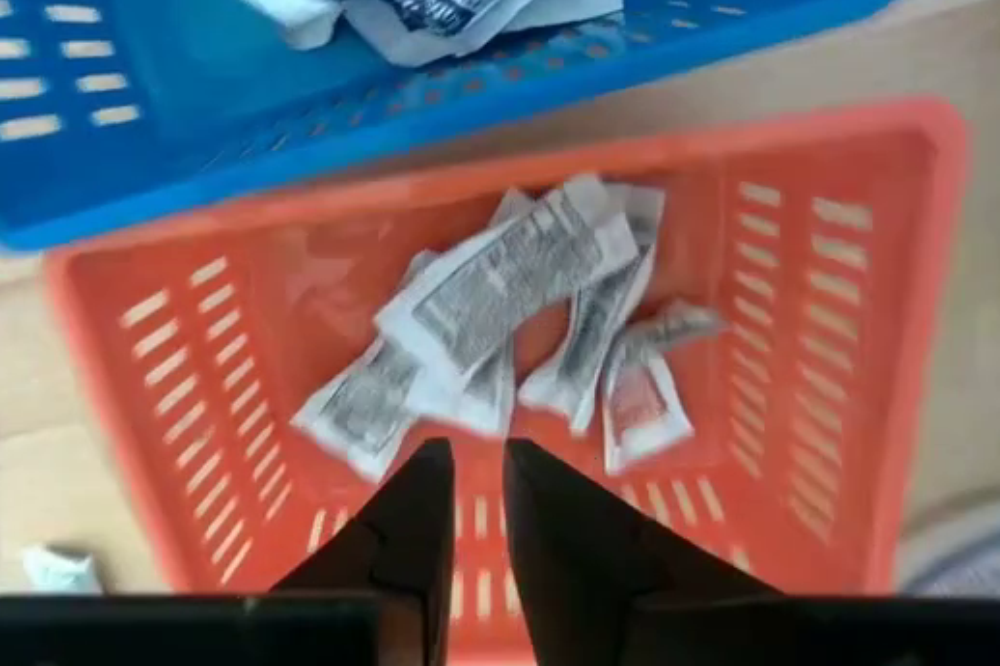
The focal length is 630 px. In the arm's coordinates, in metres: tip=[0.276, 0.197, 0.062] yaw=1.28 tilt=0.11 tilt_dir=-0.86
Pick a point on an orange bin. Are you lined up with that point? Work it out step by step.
Orange bin: at (873, 385)
Where the gripper would land: (467, 340)
Offset right in the image ~ 0.072 m
Offset up in the image ~ 0.010 m (measured parallel to the ground, though from here the point appears below the landing spot)
Image right, in the arm's axes = (cos(yaw), sin(yaw)) = (cos(1.28), sin(1.28)) = (0.287, 0.958)
Image up, in the arm's axes = (-sin(yaw), cos(yaw)) = (-0.958, 0.287)
Move = offset right * image right + offset up * image up = 0.072 * (0.287, 0.958) + 0.010 * (-0.958, 0.287) = (0.011, 0.072) m
New position = tip + move = (0.276, 0.197) + (0.011, 0.072) = (0.287, 0.269) m
Distance to move = sqrt(0.011**2 + 0.072**2) = 0.073 m
Lined up (within 0.02 m)? 0.073 >= 0.02, so no
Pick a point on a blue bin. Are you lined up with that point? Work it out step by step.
Blue bin: at (83, 172)
Where the gripper would land: (467, 340)
Offset right in the image ~ -0.078 m
Offset up in the image ~ 0.044 m
Image right, in the arm's axes = (cos(yaw), sin(yaw)) = (cos(1.28), sin(1.28)) = (0.287, 0.958)
Image up, in the arm's axes = (-sin(yaw), cos(yaw)) = (-0.958, 0.287)
Move = offset right * image right + offset up * image up = -0.078 * (0.287, 0.958) + 0.044 * (-0.958, 0.287) = (-0.065, -0.062) m
New position = tip + move = (0.276, 0.197) + (-0.065, -0.062) = (0.211, 0.135) m
Distance to move = sqrt((-0.065)**2 + (-0.062)**2) = 0.090 m
Lined up (within 0.02 m)? 0.090 >= 0.02, so no
